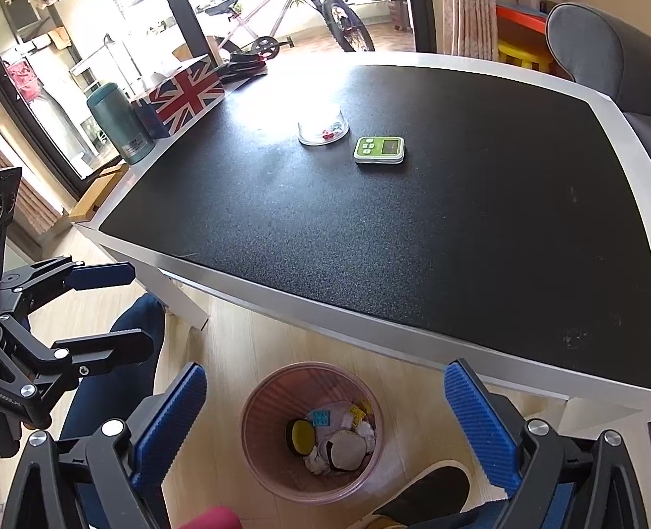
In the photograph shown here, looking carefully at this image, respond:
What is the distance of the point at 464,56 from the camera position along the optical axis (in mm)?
1024

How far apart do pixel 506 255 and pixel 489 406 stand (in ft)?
0.480

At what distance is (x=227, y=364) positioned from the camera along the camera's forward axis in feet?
2.231

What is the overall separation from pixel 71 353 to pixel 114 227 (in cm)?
30.0

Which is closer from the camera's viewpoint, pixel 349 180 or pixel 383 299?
pixel 383 299

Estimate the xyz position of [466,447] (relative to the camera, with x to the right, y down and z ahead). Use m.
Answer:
(0.273, 0.345, 0.460)

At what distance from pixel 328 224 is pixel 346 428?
448 millimetres

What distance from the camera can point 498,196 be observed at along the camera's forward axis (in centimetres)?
22.2

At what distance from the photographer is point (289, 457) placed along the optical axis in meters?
0.476

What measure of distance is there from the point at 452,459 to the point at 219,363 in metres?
0.569

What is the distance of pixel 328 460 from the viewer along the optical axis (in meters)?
0.480

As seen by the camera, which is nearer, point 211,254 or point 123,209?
point 211,254

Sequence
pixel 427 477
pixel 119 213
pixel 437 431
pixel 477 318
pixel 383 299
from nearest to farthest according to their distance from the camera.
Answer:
pixel 477 318 → pixel 383 299 → pixel 119 213 → pixel 427 477 → pixel 437 431

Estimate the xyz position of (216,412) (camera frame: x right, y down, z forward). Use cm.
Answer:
(-25.4, 34.1, 61.2)

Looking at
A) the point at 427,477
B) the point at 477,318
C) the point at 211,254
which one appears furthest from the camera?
the point at 427,477

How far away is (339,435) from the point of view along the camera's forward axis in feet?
1.661

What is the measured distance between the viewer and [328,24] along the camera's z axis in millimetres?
1227

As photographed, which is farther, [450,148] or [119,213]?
[119,213]

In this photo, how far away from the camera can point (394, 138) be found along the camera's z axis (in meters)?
0.282

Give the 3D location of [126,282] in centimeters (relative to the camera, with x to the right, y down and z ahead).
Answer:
(-15.6, 1.2, 20.1)

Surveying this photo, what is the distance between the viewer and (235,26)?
1.220m

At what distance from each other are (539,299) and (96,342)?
257 mm

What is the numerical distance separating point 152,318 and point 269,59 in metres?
1.465
